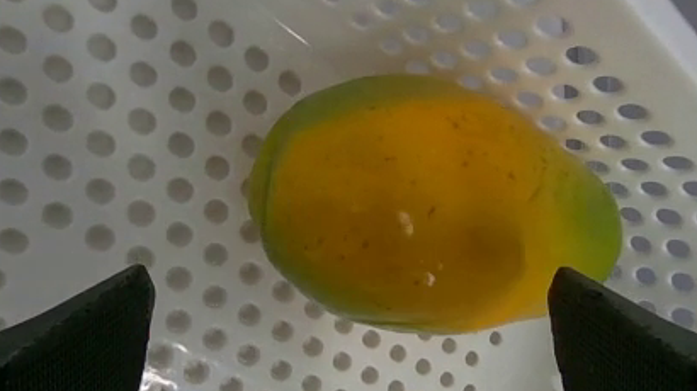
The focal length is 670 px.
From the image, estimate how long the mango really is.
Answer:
4.0 inches
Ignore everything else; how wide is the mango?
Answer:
2.4 inches
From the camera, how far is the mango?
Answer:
5.9 inches
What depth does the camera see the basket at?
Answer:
6.3 inches
